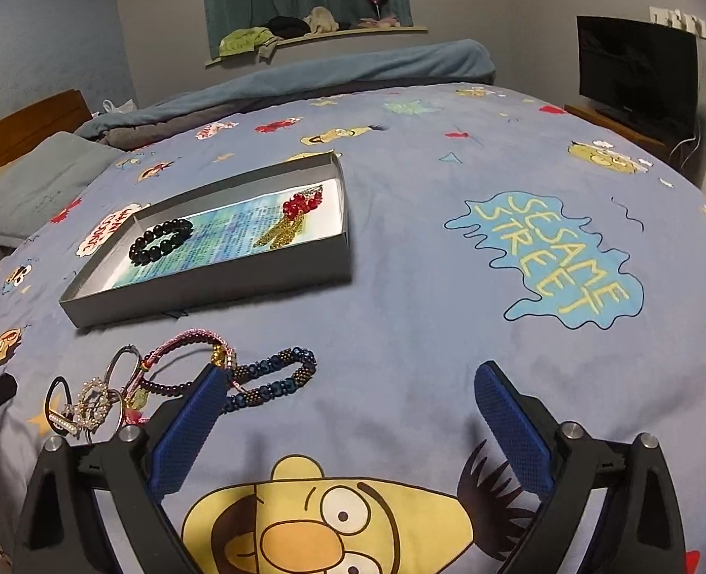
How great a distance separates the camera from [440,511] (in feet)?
0.336

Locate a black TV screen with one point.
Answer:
[636, 76]

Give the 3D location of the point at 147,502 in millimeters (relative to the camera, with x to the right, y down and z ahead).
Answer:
(-41, 44, 41)

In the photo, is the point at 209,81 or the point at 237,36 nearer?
the point at 237,36

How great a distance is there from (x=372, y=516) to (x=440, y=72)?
124.8cm

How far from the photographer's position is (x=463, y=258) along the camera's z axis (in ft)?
0.702

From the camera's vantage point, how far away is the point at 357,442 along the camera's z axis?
0.430 ft

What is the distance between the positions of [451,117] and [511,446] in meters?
0.611

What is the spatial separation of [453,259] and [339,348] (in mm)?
105

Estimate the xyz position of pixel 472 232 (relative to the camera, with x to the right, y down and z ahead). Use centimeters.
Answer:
(9.6, -4.3, 23.5)

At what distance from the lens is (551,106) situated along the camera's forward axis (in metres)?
0.588

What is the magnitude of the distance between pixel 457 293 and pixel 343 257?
77 mm

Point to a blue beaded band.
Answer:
(271, 375)

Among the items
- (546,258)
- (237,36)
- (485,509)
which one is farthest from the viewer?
(237,36)

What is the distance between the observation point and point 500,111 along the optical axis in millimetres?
555

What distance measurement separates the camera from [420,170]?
34.1cm

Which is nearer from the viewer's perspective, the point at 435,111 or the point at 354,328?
the point at 354,328

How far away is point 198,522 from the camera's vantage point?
0.104 metres

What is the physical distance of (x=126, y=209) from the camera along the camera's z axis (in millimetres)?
461
